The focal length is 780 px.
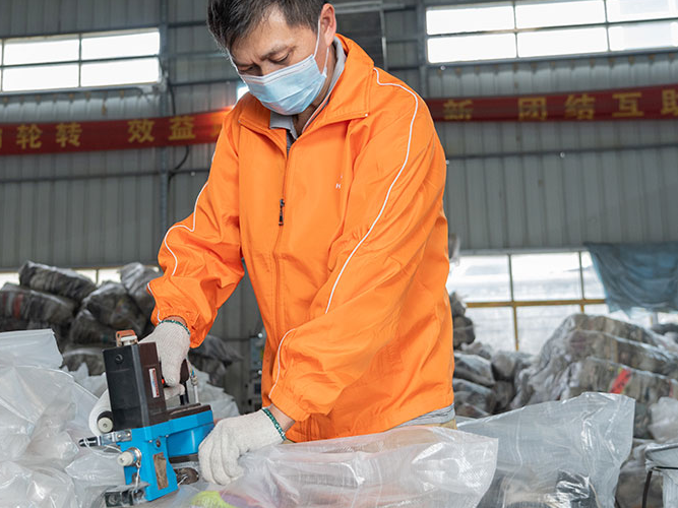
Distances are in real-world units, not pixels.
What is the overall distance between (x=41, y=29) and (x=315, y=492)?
10578mm

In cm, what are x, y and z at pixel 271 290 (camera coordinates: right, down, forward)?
(-14, 7, 159)

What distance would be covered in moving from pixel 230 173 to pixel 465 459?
2.69 ft

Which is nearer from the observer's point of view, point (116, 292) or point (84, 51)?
point (116, 292)

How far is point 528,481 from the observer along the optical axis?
58.1 inches

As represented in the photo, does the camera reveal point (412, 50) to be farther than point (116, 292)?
Yes

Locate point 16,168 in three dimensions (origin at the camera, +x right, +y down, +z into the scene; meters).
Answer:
(-4.28, -1.14, 10.14)

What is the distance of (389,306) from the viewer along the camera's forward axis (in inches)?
53.8

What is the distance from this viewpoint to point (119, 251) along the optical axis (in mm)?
9895

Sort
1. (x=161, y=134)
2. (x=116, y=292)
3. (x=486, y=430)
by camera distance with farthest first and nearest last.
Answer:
(x=161, y=134) → (x=116, y=292) → (x=486, y=430)

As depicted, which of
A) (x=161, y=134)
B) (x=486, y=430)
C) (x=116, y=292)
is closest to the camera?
(x=486, y=430)

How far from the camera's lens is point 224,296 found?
1770 mm

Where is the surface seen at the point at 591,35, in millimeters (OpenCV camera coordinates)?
(3221, -2806, 10138)

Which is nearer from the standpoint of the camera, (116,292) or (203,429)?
(203,429)

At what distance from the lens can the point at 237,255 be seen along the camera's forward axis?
178 cm

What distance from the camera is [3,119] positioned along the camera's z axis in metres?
10.3

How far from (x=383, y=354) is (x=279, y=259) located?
28 cm

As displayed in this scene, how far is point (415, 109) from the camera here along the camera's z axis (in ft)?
5.12

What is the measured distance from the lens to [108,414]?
1.24 meters

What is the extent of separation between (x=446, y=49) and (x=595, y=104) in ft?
6.66

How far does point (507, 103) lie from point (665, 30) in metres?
2.37

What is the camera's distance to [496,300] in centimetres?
968

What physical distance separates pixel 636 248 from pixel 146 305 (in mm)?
5891
